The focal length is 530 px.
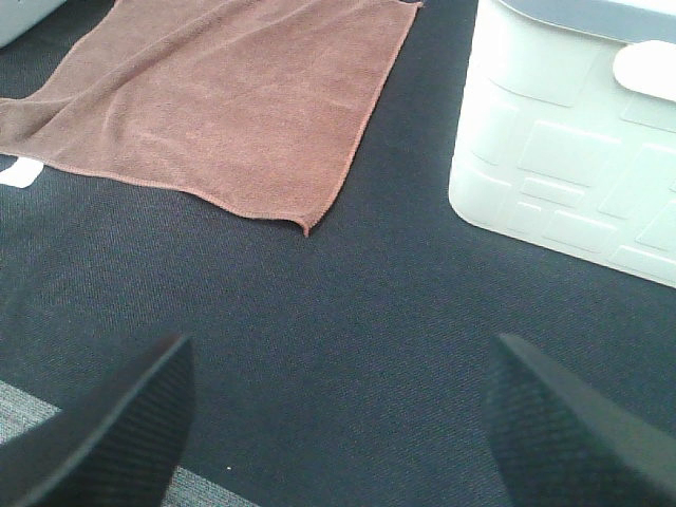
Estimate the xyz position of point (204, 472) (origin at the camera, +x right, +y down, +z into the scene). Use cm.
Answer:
(-8.1, 14.4, 32.4)

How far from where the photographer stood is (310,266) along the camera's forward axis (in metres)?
0.405

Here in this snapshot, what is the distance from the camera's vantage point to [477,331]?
1.237ft

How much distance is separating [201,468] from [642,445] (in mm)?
302

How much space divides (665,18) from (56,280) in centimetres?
41.4

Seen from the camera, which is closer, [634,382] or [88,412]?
[88,412]

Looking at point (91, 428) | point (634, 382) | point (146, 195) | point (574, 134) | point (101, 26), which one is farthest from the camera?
point (101, 26)

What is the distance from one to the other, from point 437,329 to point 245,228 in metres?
0.169

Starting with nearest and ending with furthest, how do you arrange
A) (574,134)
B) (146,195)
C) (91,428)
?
(91,428) → (574,134) → (146,195)

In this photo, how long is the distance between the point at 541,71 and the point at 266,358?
0.249m

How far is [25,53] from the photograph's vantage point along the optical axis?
54.2cm

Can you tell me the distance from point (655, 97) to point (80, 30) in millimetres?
542

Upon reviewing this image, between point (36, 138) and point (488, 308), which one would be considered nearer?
point (488, 308)

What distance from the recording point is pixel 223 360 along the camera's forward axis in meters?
0.363

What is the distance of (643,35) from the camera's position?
0.257m

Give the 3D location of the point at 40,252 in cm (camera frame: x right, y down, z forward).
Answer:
(-22.9, 1.4, 41.0)

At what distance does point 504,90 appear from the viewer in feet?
1.048

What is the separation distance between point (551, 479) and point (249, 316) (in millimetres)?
309

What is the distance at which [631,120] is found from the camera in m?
0.299

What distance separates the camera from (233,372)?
359mm

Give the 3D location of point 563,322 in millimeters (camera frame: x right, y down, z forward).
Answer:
(162, 63, 382)

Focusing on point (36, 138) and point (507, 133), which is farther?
point (36, 138)

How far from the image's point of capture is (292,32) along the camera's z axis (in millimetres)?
566
